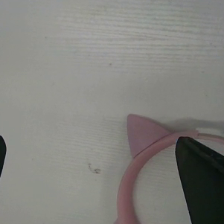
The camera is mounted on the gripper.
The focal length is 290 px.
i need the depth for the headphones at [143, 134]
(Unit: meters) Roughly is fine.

0.34

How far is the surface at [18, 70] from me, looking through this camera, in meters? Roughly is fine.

0.36

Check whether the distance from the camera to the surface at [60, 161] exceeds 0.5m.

No.

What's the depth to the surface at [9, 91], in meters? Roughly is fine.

0.36

